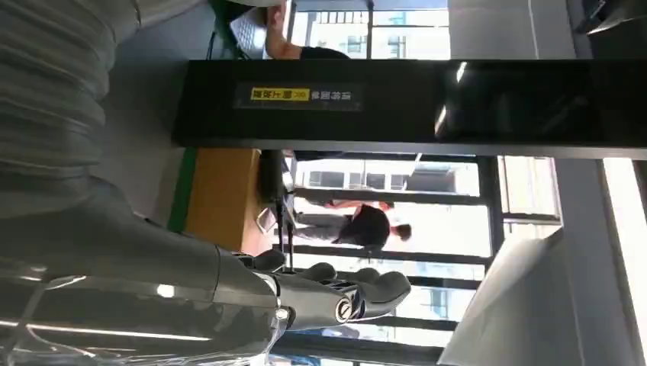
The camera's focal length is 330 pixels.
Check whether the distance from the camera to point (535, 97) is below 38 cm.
no
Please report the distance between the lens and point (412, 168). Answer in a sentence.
By my estimate, point (412, 168) is 334 cm from the camera.
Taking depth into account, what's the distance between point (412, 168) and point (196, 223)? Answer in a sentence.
Between point (412, 168) and point (196, 223), the distance is 295 cm.
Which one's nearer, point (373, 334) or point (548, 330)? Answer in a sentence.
Point (373, 334) and point (548, 330) differ in depth, and the closer of them is point (548, 330).
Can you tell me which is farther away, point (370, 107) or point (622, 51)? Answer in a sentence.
Given point (370, 107) and point (622, 51), the farther one from the lens is point (622, 51).
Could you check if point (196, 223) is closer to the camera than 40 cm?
no
